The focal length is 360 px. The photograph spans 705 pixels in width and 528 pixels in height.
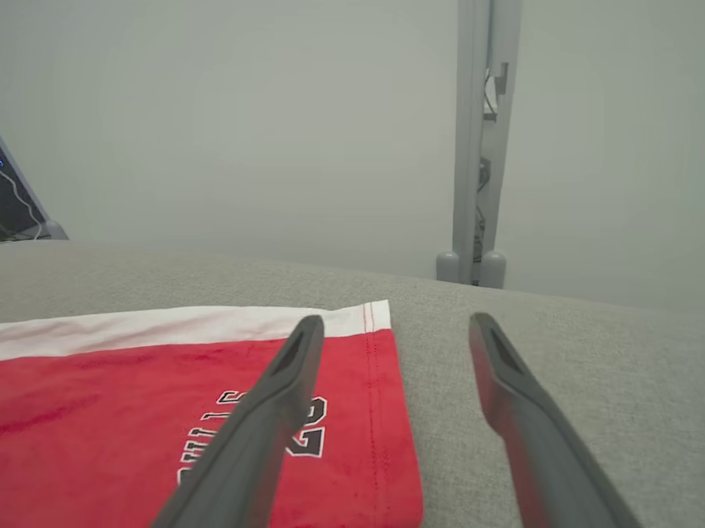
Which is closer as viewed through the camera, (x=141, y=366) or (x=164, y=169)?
(x=141, y=366)

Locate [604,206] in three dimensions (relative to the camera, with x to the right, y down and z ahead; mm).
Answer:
(343, -80, 464)

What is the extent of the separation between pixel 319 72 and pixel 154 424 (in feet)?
1.592

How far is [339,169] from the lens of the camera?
0.584 m

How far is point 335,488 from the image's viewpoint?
0.136m

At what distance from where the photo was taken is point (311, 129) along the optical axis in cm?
56.9

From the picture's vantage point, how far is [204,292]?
32.3 centimetres

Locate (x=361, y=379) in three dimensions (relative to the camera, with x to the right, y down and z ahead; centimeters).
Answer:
(0.5, 6.2, 18.9)

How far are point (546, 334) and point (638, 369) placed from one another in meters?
0.057

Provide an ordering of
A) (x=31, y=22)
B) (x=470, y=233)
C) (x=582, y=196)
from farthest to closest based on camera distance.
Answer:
(x=31, y=22)
(x=470, y=233)
(x=582, y=196)

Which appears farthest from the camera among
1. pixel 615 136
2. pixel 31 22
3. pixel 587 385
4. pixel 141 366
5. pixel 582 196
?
pixel 31 22

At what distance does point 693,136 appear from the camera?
38.6 cm

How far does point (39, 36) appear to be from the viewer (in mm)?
666

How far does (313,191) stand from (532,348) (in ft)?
1.558

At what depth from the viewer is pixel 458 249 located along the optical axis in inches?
22.90

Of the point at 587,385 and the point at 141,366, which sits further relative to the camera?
the point at 141,366

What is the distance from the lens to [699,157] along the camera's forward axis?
39.2 centimetres

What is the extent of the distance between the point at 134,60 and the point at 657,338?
0.777 metres

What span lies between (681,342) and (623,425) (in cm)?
9.9

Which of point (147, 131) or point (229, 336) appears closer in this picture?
point (229, 336)

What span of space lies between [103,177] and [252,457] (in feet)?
2.951

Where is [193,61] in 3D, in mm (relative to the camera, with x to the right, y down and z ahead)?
(-236, -302, 585)

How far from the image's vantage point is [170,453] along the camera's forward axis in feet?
0.530
